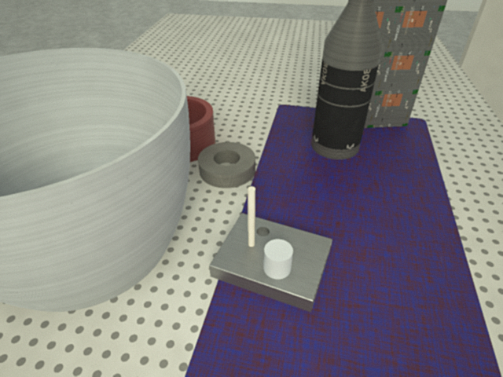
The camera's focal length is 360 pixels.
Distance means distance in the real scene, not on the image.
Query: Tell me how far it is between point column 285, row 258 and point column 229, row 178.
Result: 14.7 cm.
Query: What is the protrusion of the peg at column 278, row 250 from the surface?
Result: 2.4 cm.
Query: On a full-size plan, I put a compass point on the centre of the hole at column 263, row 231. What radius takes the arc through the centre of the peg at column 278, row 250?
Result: 4.4 cm.
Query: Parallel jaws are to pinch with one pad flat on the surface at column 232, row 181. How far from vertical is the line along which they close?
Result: 90 degrees.
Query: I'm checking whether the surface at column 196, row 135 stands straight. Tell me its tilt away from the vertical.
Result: 0 degrees.
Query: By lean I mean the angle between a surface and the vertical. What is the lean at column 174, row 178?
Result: 6 degrees.
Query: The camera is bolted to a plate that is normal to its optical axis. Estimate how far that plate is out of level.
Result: 50 degrees.
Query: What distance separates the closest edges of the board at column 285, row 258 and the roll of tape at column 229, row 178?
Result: 6.0 cm.
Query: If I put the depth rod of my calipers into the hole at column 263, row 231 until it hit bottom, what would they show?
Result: 0.6 cm.
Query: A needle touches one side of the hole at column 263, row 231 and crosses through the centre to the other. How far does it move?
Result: 1.3 cm.
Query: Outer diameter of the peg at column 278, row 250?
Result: 2.4 cm.
